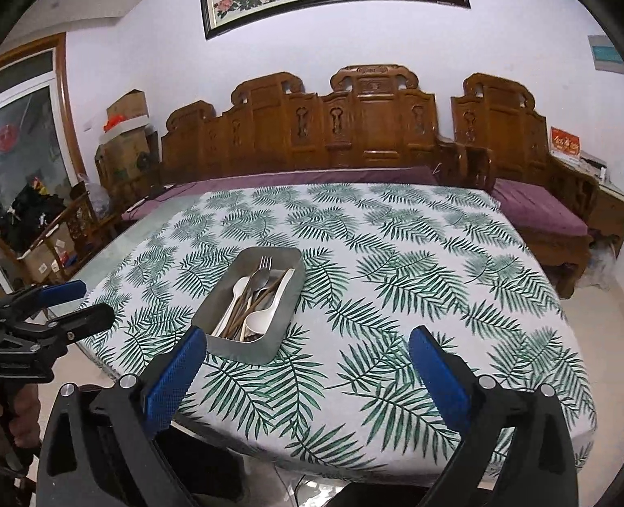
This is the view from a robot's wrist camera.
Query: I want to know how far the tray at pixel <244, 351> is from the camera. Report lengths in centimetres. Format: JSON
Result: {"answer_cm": 29.3}
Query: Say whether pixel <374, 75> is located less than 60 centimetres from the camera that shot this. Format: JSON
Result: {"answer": false}
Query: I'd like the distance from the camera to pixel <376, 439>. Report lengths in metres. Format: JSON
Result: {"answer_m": 0.207}
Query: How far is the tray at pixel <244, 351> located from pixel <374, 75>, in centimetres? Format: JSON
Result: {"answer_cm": 153.1}
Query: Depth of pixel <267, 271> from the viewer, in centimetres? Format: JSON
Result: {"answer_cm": 42.2}
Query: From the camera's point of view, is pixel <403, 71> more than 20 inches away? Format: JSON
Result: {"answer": true}
